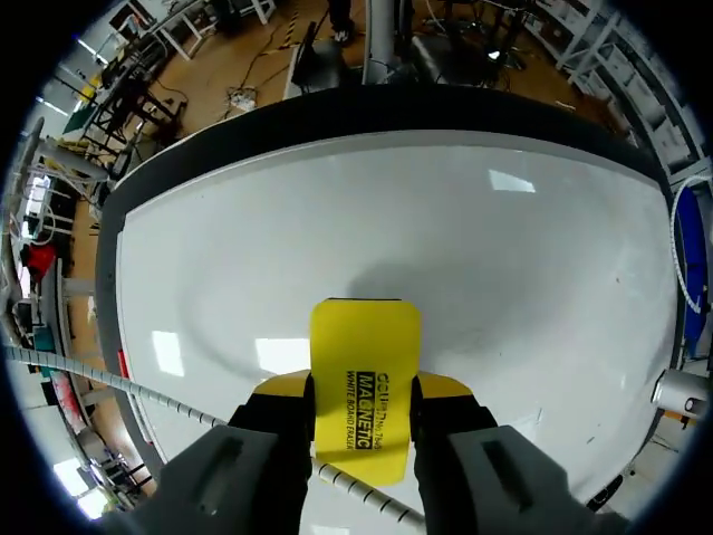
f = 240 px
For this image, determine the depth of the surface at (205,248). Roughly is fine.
0.17 m
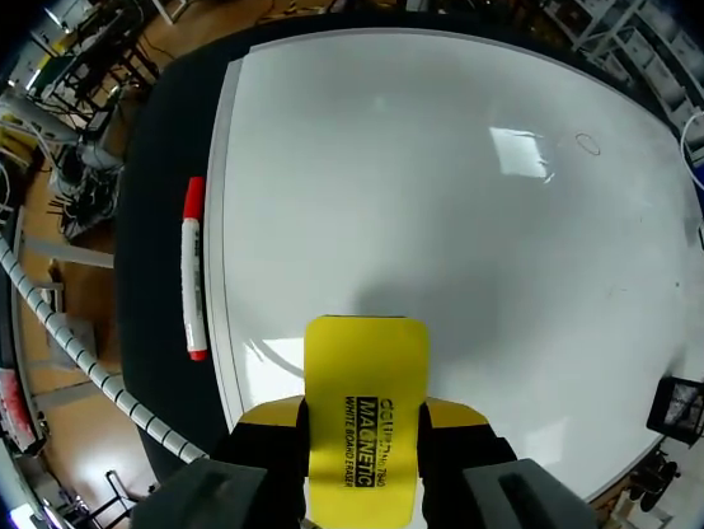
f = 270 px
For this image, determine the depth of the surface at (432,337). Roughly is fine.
0.17 m
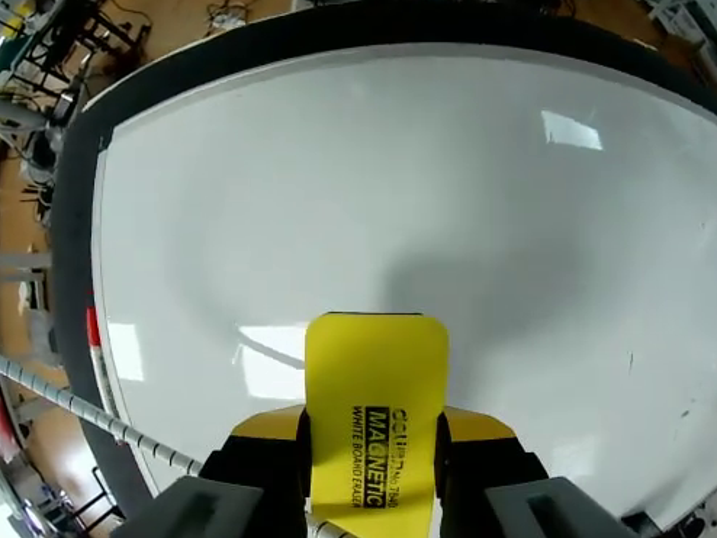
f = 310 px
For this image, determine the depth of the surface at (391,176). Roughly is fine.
0.18 m
